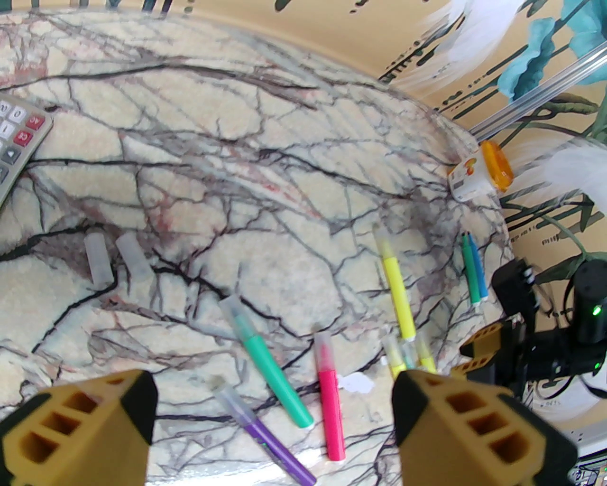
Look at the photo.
Suppose the picture is spun 180°: on which side of the purple pen near <224, 392> does the pink pen near <323, 350> land, left or right?
1: right
2: left
2
Which direction should a lid resting on the purple pen near <224, 392> be shifted in the image to cover the pink pen near <323, 350> instead, left or right?
1: left
2: right
2
